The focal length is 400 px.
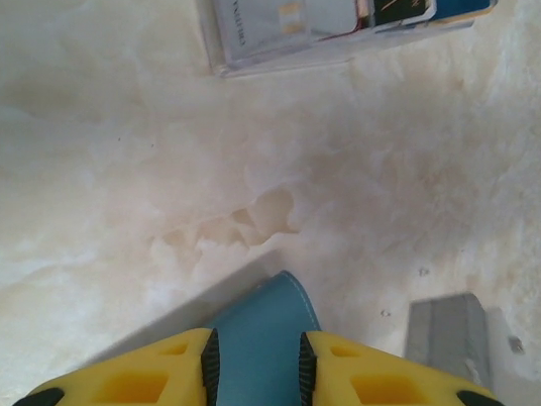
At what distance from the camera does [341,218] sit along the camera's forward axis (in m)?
0.244

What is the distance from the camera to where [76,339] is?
0.150 meters

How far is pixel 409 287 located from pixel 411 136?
0.361ft

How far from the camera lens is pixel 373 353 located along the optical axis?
0.252 feet

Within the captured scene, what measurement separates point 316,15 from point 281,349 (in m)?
0.148

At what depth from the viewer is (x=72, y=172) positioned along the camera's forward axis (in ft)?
0.479

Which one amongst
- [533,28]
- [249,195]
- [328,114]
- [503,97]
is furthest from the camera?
[533,28]

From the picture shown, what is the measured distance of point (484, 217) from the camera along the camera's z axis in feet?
1.213

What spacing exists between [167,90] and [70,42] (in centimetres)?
4.0

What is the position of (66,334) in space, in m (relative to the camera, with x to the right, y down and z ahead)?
(-0.078, 0.050, 0.148)

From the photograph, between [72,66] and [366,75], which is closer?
[72,66]

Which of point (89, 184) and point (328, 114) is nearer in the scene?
point (89, 184)

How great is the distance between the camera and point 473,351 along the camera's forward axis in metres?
0.125

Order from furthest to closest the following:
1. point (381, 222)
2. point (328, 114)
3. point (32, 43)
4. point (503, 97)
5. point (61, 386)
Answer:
point (503, 97) > point (381, 222) > point (328, 114) > point (32, 43) > point (61, 386)

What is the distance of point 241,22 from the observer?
17.1cm

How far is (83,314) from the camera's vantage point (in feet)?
0.497

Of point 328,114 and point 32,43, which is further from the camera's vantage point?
point 328,114

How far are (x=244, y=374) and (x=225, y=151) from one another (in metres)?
0.100

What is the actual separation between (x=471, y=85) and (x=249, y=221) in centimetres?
25.1

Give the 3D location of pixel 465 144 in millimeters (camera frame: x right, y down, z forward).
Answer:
(163, -49, 336)

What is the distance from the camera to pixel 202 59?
0.177 metres

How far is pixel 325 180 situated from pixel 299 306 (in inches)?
3.01

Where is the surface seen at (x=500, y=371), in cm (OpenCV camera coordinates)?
(7.0, 5.1, 12.2)
